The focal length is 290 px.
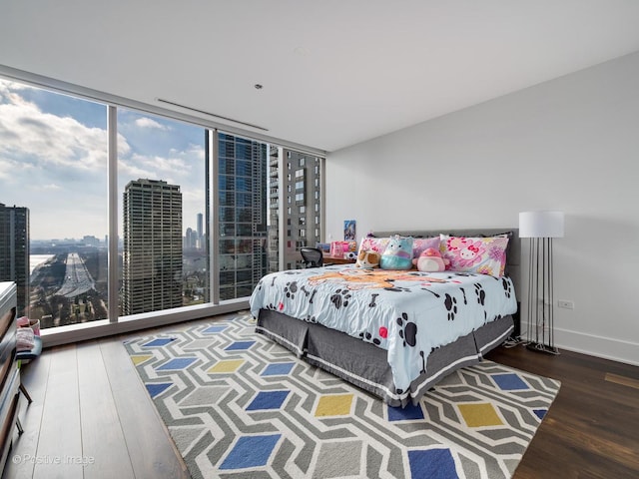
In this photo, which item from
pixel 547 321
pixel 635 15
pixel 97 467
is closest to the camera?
pixel 97 467

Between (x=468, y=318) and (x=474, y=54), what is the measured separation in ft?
7.40

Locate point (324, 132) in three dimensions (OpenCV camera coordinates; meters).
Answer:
(0.08, -1.65, 4.45)

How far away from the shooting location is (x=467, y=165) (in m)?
3.59

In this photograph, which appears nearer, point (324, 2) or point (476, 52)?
point (324, 2)

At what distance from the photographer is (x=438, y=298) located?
2.07 metres

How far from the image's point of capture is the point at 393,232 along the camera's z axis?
4.37 metres

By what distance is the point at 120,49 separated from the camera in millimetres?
2443

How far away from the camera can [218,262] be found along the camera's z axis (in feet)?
13.7

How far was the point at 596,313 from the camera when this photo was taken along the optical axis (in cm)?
268

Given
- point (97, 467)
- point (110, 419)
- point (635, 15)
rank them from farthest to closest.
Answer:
point (635, 15) > point (110, 419) > point (97, 467)

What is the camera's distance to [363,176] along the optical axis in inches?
192

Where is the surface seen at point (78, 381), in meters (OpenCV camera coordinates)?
(-1.83, 1.08, 2.20)

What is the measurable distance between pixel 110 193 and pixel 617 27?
16.2 ft

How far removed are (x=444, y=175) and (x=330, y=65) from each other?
206cm

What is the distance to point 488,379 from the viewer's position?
2.20m

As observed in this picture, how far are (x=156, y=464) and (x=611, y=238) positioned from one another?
3791 mm

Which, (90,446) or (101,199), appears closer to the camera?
(90,446)

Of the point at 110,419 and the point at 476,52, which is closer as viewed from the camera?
the point at 110,419

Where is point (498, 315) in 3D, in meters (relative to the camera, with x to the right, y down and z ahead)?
(1.67, 0.71, 2.69)

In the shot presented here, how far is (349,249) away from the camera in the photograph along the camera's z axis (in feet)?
15.8

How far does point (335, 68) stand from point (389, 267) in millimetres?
2182

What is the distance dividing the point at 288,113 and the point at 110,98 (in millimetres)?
2002
